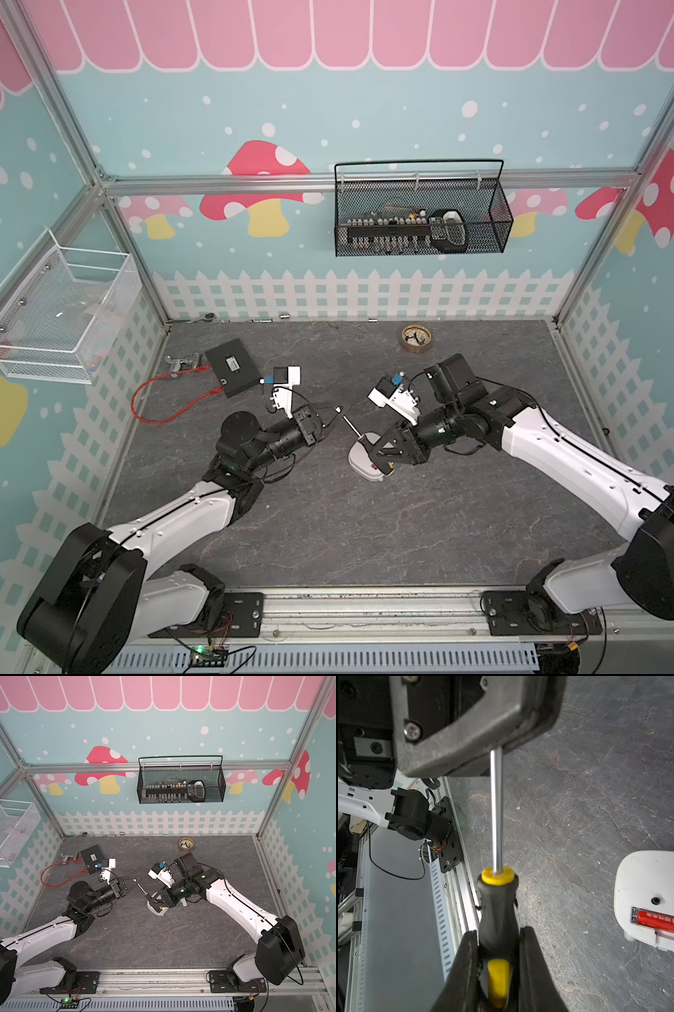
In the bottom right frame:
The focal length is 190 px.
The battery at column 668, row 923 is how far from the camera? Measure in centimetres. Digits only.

19.6

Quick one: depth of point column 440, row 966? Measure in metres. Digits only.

0.388

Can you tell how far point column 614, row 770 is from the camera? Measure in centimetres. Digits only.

29.3

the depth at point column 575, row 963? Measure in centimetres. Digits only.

26.1

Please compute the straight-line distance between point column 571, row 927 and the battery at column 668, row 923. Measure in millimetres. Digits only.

109

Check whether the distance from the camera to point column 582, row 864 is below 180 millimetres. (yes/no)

No

